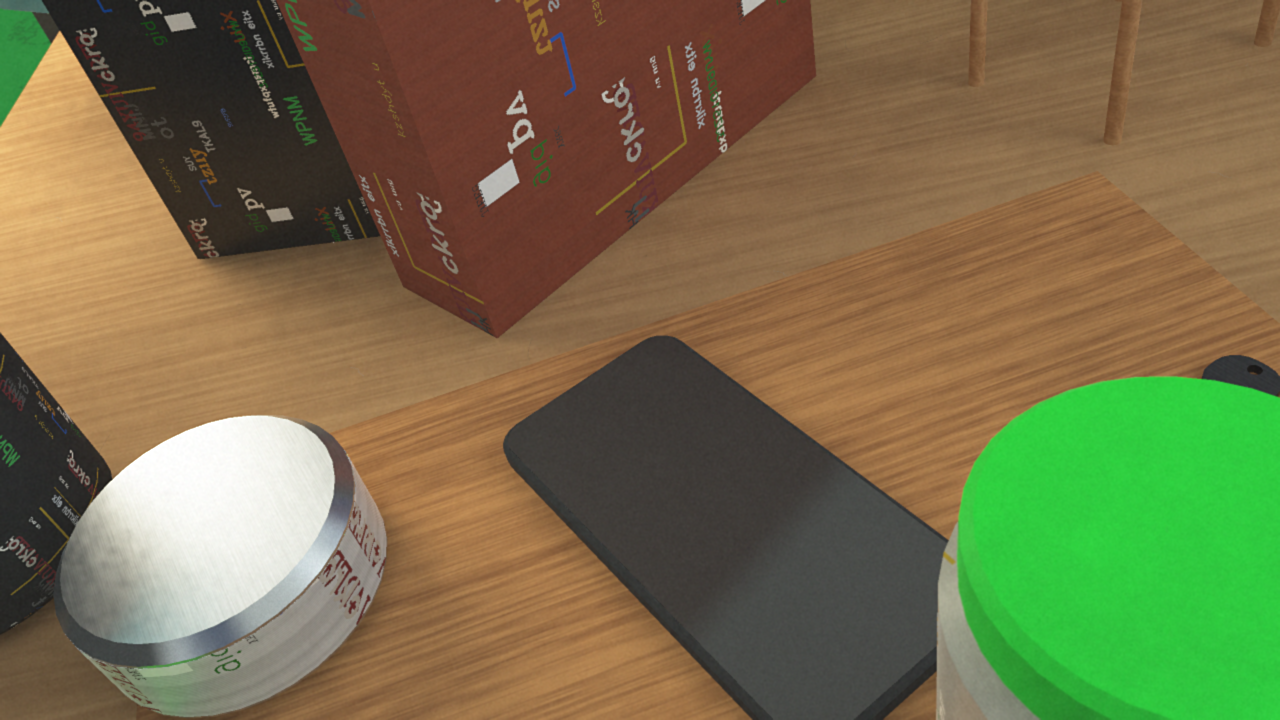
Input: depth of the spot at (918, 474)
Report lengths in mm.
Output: ~301 mm
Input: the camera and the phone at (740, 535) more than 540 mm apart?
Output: no
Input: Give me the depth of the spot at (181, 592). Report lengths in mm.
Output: ~274 mm
